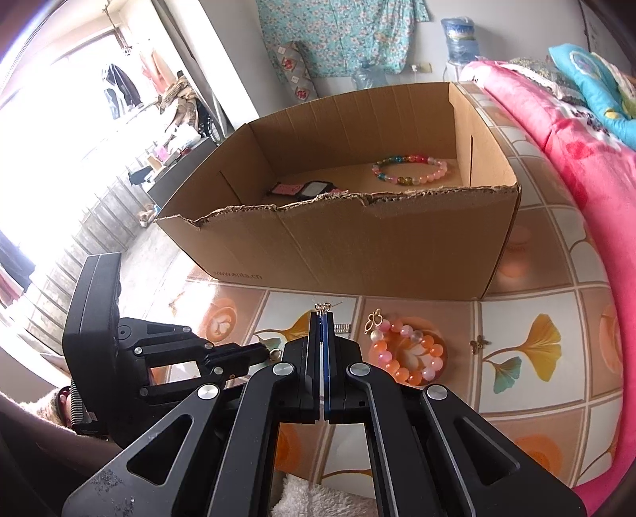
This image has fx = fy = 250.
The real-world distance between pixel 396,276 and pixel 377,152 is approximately 0.218 metres.
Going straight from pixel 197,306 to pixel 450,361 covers 0.279 metres.
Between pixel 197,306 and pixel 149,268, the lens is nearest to pixel 197,306.
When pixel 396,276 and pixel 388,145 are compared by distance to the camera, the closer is pixel 396,276.
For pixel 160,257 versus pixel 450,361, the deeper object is pixel 160,257.
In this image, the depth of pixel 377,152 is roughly 0.313 metres.
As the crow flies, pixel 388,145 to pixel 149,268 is 1.693 metres.
